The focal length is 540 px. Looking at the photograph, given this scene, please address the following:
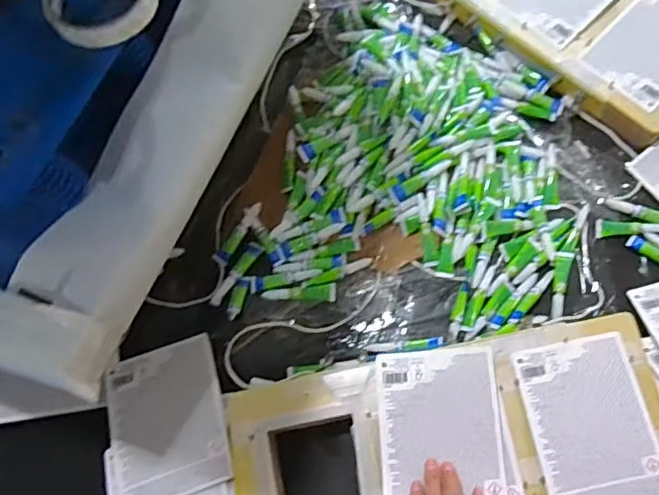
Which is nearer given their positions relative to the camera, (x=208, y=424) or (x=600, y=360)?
(x=600, y=360)

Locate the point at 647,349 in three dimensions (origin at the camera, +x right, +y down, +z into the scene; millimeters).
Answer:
(335, 106, 523)

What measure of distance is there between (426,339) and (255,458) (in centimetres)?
21.4

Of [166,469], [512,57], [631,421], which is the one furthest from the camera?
[512,57]

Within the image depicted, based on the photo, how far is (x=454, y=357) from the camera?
0.516 metres

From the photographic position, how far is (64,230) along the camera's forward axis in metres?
0.513

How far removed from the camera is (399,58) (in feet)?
2.346

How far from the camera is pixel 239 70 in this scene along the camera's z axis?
1.892ft

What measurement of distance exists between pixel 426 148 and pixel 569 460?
14.89 inches

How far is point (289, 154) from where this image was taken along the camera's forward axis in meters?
0.690

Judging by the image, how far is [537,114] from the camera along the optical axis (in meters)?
0.670

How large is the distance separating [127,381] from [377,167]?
1.204 feet

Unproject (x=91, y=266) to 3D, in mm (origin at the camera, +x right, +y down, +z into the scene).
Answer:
(-197, 19, 502)

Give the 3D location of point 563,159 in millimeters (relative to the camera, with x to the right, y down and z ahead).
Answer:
(284, -106, 640)

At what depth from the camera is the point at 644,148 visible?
24.39 inches

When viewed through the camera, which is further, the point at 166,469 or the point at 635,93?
the point at 635,93

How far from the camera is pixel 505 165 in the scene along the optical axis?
639 mm

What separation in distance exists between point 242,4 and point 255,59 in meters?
0.049

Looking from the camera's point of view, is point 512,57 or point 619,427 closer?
point 619,427

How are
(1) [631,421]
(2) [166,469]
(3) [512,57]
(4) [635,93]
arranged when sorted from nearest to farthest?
(1) [631,421] < (2) [166,469] < (4) [635,93] < (3) [512,57]

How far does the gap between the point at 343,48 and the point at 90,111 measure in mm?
348

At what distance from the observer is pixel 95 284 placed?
495mm

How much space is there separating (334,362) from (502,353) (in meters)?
0.177
